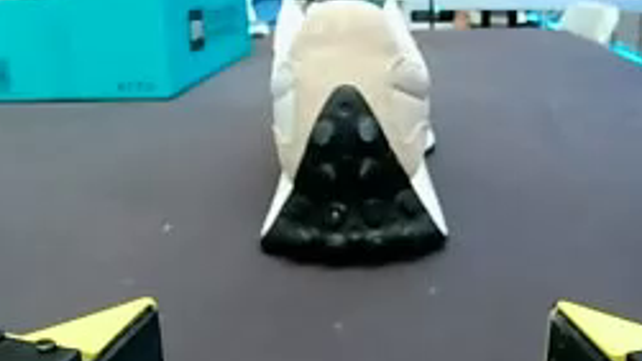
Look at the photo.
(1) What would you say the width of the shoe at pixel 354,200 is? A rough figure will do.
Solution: 7 cm
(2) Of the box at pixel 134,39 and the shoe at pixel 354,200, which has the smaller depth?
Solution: The shoe
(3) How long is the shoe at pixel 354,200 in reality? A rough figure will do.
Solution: 12 cm
